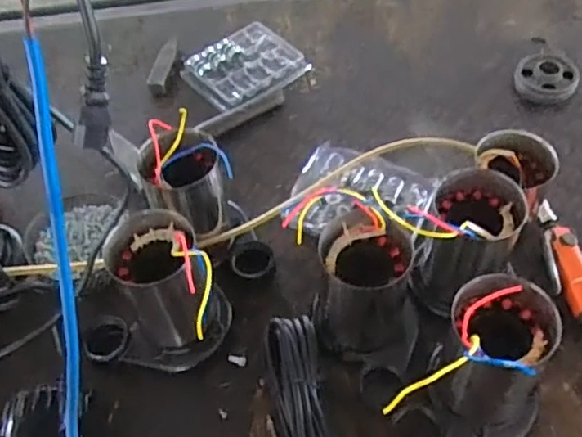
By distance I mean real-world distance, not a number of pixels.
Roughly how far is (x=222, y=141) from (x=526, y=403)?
538 millimetres

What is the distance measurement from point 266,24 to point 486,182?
0.579 meters

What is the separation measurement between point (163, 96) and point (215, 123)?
0.142 meters

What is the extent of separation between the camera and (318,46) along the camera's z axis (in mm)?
1048

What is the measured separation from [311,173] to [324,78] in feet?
0.776

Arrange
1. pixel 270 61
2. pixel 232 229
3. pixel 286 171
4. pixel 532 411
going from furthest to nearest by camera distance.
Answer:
1. pixel 270 61
2. pixel 286 171
3. pixel 232 229
4. pixel 532 411

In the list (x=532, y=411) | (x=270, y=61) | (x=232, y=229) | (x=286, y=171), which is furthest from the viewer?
(x=270, y=61)

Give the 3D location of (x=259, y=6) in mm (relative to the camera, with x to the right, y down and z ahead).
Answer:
(-57, -383, 1107)

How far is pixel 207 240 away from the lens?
29.33 inches

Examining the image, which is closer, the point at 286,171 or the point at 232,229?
the point at 232,229

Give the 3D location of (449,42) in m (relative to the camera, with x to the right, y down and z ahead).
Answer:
(0.267, -0.296, 1.030)

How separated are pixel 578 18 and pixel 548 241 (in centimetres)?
51.1

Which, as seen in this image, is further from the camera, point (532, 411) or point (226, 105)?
point (226, 105)

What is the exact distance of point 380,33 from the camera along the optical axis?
3.460ft

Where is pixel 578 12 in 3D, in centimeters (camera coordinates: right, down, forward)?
(49.9, -35.7, 106.1)

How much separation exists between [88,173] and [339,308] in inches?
17.00

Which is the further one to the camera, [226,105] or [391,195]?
[226,105]

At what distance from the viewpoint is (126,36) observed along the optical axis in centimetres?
109.2

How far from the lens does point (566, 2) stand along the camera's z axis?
1.076m

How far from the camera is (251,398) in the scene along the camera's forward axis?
2.253 ft

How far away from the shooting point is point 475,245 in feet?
2.094

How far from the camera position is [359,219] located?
0.631 meters

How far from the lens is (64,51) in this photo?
1.009 m
